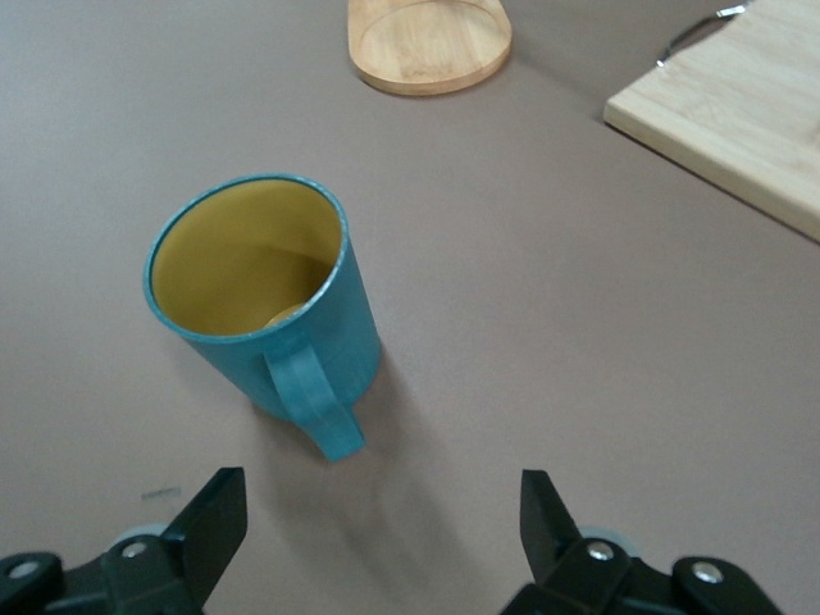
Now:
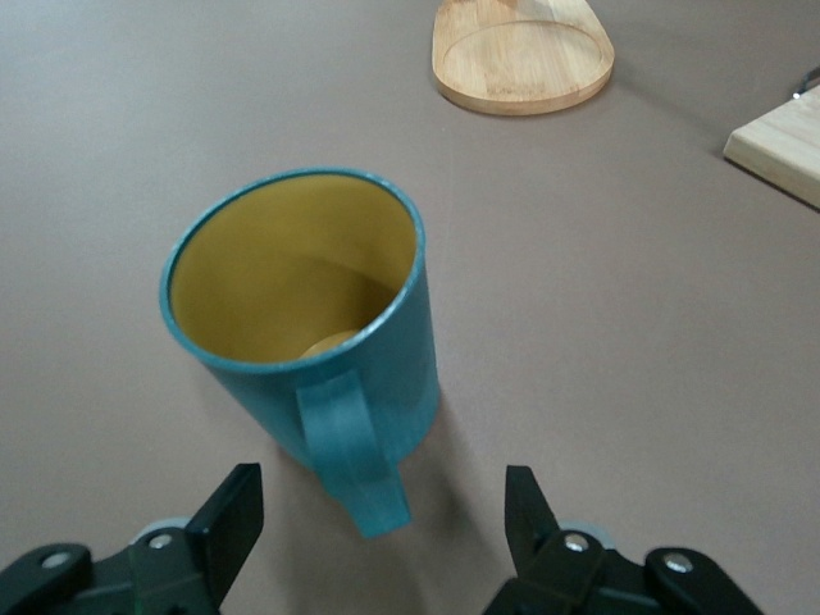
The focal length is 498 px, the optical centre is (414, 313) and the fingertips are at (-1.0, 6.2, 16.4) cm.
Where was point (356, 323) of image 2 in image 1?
[303, 296]
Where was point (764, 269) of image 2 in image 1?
[635, 218]
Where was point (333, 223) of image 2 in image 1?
[275, 218]
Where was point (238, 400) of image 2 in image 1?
[217, 367]
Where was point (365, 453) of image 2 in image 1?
[323, 394]
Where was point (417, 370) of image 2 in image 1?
[356, 328]
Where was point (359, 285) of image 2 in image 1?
[302, 264]
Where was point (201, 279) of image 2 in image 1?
[176, 272]
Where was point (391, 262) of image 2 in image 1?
[324, 245]
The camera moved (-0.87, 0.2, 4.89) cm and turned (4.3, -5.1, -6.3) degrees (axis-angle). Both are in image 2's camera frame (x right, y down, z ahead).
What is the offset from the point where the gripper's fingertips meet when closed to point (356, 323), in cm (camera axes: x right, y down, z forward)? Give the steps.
Same point in image 1: (303, 296)
Lens distortion: small
With the camera's turn undone = (303, 296) rotated by (-4.3, 5.1, 6.3) degrees = (349, 324)
Shift in x = 349 - 356 = -7 px, too small to triangulate
Depth by eye: about 23.8 cm
Right of the camera = (x - centre x) * depth / focal length = (356 - 414) * 23.8 / 498 = -2.8 cm
Down from the camera = (y - centre y) * depth / focal length = (323 - 313) * 23.8 / 498 = 0.5 cm
Offset = (right, down, depth) - fingertips = (-2.8, 0.5, 23.8) - (-1.0, 6.2, 16.4) = (-1.8, -5.7, 7.4) cm
Between the fingers? no
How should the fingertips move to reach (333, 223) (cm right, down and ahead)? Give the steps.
Same point in image 1: (275, 218)
Lens distortion: small
With the camera's turn undone = (275, 218) rotated by (-4.3, 5.1, 6.3) degrees = (332, 246)
Shift in y = 246 - 223 = 23 px
Pixels from centre = 246 - 313 = -67 px
Depth = (focal length * move down - pixels from centre * move ahead) / shift = (498 * 0.2 - (-67) * 4.89) / 23 = (99.6 - (-327.63)) / 23 = 427.23 / 23 = 18.6 cm
Right of the camera = (x - centre x) * depth / focal length = (333 - 414) * 18.6 / 498 = -3.0 cm
Down from the camera = (y - centre y) * depth / focal length = (223 - 313) * 18.6 / 498 = -3.4 cm
Offset = (right, down, depth) - fingertips = (-3.0, -3.4, 18.6) - (-1.0, 6.2, 16.4) = (-2.0, -9.6, 2.2) cm
Between the fingers? no
